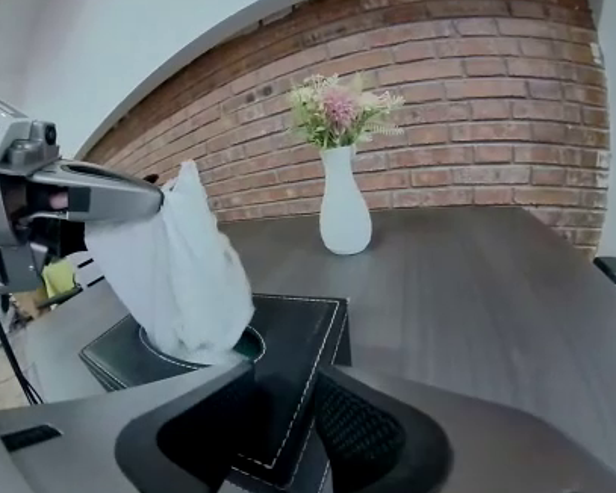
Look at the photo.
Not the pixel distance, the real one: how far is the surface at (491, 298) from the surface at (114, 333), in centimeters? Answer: I'd say 43.4 cm.
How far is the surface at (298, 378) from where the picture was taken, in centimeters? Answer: The depth is 12.2 cm.
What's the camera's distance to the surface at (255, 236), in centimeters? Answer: It's roughly 67.6 cm from the lens.
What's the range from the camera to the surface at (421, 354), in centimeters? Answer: Depth: 21.6 cm.
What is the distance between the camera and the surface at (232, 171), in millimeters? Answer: 840 mm.
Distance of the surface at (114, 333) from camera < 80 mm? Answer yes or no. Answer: No
